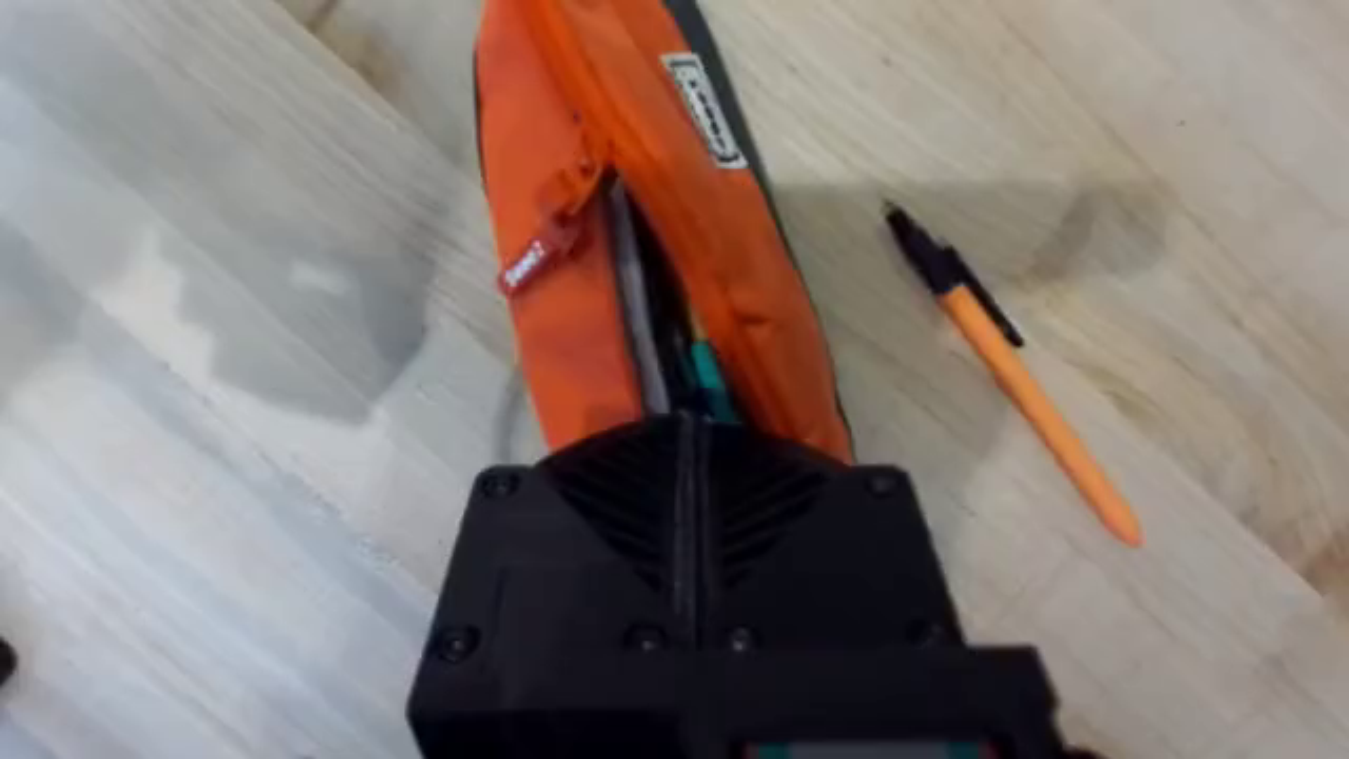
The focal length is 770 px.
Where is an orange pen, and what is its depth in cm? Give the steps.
Location: (1023, 380)
Opposite edges: (896, 207), (1144, 540)
Span in pixels = sqrt((1144 - 896)^2 + (540 - 207)^2) = 415 px
True span ≈ 14.8 cm
Depth = focal length * true span / span in pixels = 770 * 14.8 / 415 = 27.5 cm
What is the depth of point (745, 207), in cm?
21.2
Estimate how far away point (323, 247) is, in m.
0.289
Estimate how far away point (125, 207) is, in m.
0.294
